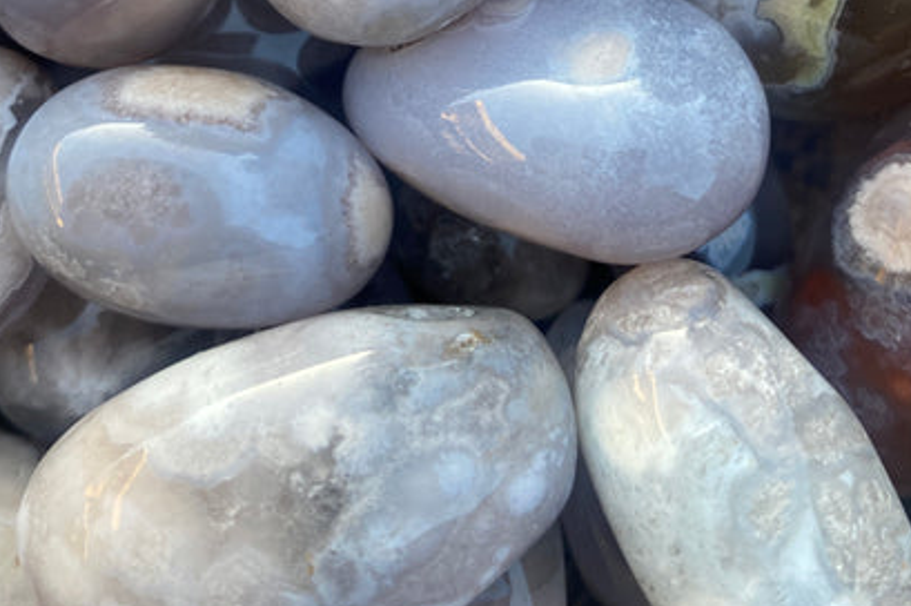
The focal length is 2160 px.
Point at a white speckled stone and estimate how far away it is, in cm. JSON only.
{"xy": [301, 500], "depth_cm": 15.9}
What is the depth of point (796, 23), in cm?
18.1
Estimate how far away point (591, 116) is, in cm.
16.7
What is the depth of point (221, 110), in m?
0.17
